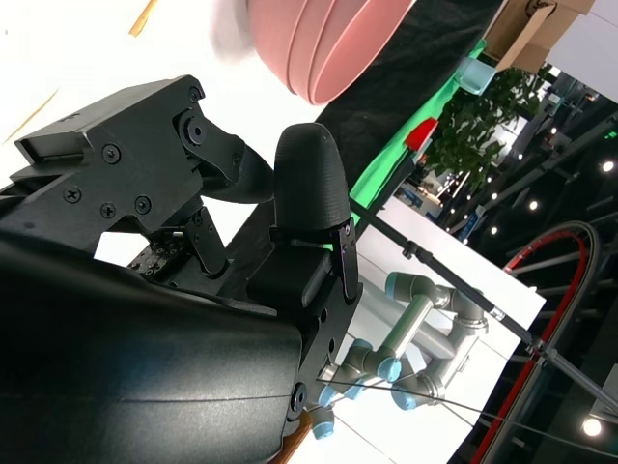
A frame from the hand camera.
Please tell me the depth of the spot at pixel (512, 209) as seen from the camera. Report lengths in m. Close to 4.48 m.
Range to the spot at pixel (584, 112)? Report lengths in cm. Looks like 400 cm.
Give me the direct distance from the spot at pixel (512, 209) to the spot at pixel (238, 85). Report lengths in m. Approximately 4.82 m.
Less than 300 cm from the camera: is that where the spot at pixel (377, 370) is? Yes.
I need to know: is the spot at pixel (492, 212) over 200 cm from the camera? Yes.
